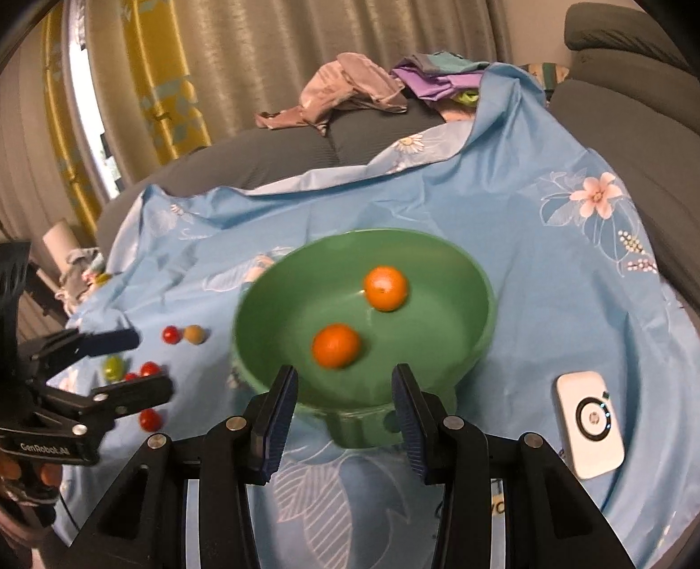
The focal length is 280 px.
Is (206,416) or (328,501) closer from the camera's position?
(328,501)

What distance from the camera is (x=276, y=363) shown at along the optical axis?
0.777 feet

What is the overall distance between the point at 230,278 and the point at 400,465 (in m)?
0.323

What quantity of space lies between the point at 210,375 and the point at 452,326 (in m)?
0.265

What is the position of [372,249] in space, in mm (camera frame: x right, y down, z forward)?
(24, -38, 294)

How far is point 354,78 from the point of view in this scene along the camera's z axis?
503 millimetres

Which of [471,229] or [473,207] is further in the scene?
[473,207]

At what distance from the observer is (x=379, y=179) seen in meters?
0.571

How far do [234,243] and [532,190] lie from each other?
1.992ft

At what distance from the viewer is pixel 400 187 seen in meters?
0.473

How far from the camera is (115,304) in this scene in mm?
432

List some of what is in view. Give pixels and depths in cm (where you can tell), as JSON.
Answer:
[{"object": "grey sofa", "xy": [640, 127]}, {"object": "green bowl", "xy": [474, 306], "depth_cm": 20.5}]

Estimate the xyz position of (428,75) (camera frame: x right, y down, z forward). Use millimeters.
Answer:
(176, -471, 471)

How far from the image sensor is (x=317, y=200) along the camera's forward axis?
58.7 cm

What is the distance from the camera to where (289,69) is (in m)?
0.784

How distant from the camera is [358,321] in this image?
28.5 centimetres

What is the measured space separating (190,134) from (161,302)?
871 mm

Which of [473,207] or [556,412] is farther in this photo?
[473,207]
